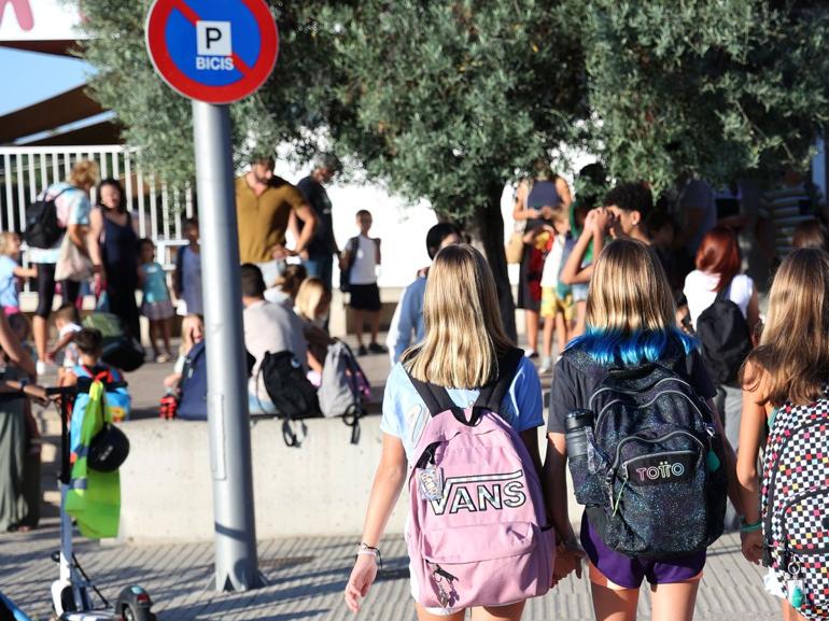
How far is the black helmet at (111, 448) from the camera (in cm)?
858.6
